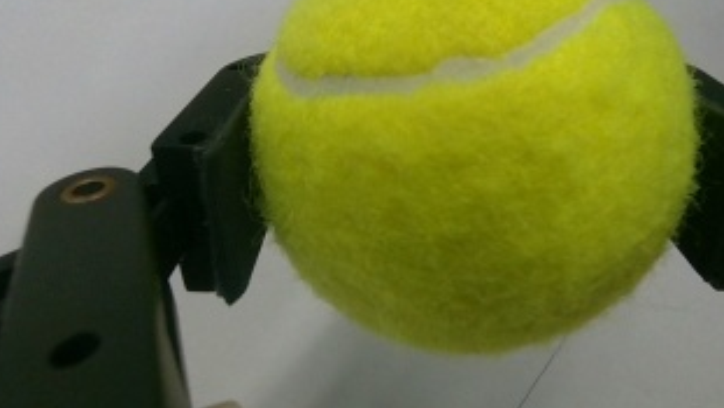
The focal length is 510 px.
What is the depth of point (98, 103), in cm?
19.4
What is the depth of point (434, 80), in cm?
6.4
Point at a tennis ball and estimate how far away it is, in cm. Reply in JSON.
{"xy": [473, 124], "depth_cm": 6.2}
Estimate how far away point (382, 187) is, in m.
0.065
